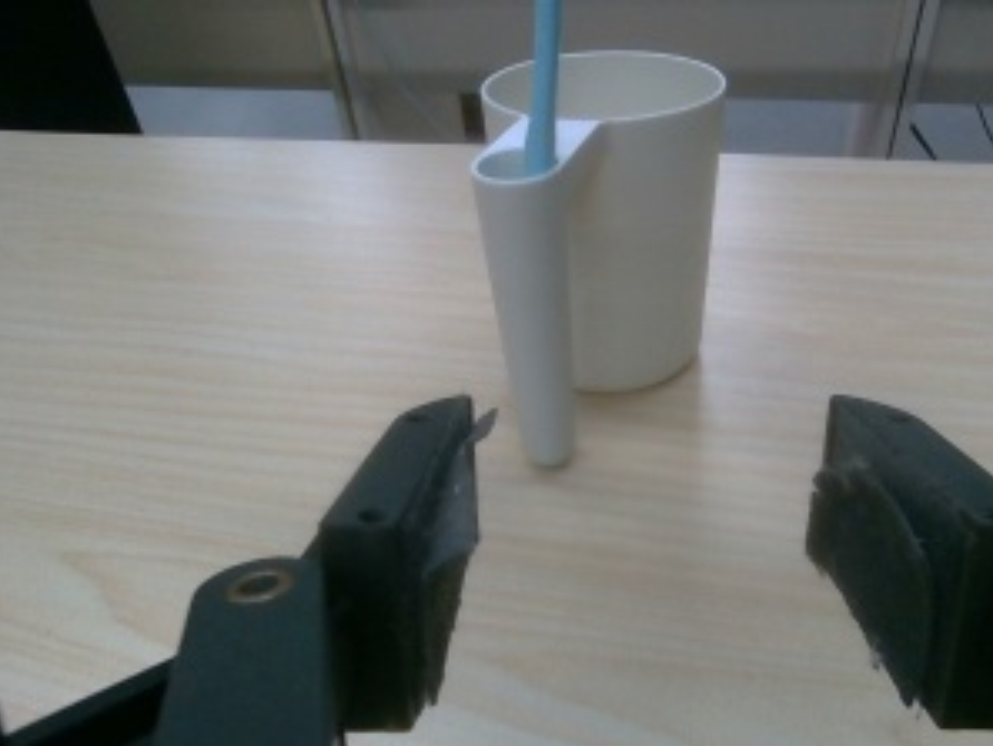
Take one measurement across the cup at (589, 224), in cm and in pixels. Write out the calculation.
Physical size ~ 14.0 cm
Edge pixels: (566, 459), (606, 53)
Size in the image = sqrt((606 - 566)**2 + (459 - 53)**2) = 408 px
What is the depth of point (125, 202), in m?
0.42
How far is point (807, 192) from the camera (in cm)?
38.6
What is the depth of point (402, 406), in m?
0.26
